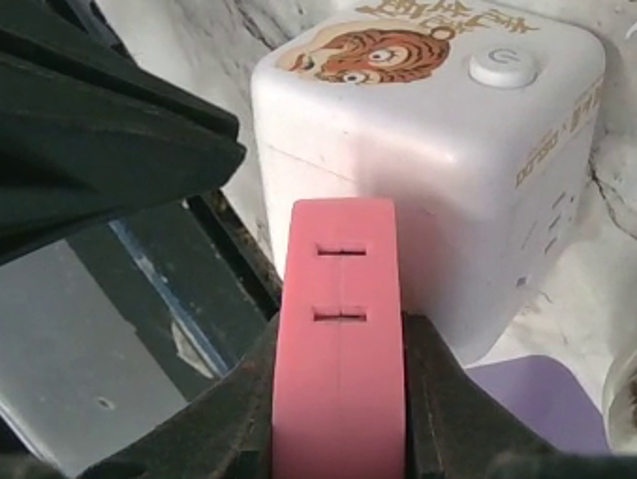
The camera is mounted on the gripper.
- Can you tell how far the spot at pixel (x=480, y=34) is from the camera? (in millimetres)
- 146 mm.
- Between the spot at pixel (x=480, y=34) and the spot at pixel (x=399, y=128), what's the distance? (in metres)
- 0.035 m.
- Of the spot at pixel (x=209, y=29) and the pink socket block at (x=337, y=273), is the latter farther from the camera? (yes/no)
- No.
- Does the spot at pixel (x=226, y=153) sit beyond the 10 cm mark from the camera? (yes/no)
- Yes.
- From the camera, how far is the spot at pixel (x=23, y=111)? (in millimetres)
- 152 mm.
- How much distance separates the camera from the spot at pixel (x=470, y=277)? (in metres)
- 0.135 m.
